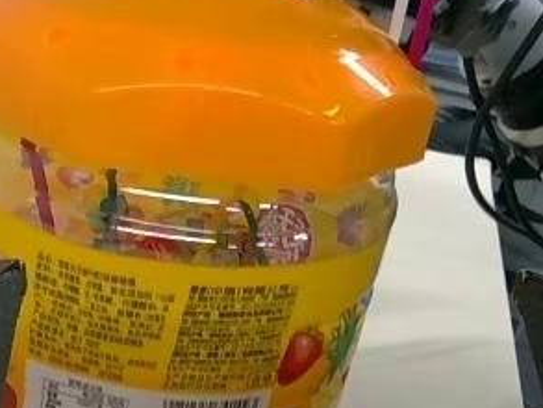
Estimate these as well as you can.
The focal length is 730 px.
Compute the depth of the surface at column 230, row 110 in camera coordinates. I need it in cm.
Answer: ~14.1 centimeters
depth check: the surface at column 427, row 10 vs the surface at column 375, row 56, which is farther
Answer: The surface at column 427, row 10
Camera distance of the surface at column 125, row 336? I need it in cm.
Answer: ~15.5 centimeters
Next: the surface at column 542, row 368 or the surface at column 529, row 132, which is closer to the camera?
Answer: The surface at column 542, row 368
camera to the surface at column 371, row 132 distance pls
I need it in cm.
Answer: ~15.9 centimeters
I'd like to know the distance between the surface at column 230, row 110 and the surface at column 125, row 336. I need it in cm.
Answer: ~5.4 centimeters
